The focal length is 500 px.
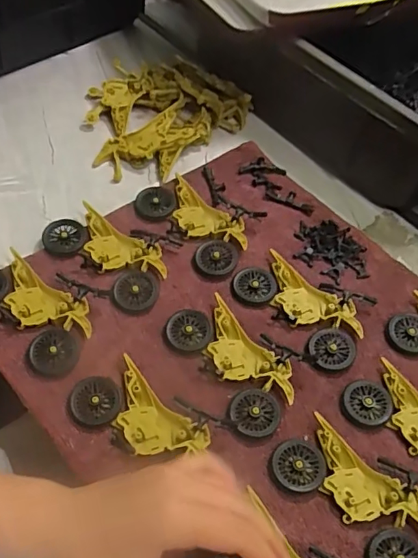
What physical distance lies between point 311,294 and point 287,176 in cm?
15.0

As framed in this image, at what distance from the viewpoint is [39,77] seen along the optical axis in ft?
1.911

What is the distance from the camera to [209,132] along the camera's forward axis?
0.536 m

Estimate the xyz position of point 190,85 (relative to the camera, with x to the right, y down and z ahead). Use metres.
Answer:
(-0.021, -0.201, 0.553)

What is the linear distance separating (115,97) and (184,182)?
0.137 meters

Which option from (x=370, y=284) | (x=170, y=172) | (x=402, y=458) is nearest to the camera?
(x=402, y=458)

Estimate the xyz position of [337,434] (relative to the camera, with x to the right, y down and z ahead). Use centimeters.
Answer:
(9.3, 11.3, 35.6)

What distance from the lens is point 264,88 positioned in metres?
0.560

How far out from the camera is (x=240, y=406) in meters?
0.361

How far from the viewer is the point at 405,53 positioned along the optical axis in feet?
1.983

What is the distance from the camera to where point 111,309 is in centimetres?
39.9

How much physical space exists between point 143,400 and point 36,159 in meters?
0.283

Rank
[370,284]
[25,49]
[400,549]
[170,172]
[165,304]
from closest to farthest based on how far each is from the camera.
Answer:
[400,549] → [165,304] → [370,284] → [170,172] → [25,49]

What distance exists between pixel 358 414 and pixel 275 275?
0.136 m

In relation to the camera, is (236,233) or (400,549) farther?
(236,233)

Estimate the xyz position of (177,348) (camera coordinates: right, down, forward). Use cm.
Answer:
(-2.5, 5.6, 38.7)

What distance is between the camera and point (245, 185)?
51.0 cm

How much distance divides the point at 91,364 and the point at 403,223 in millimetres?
343

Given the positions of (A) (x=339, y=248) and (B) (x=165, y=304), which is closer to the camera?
(B) (x=165, y=304)

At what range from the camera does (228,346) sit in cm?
39.0

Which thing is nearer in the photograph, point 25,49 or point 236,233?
point 236,233

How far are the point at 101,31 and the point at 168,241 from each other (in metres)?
0.349

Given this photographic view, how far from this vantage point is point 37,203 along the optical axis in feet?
1.540
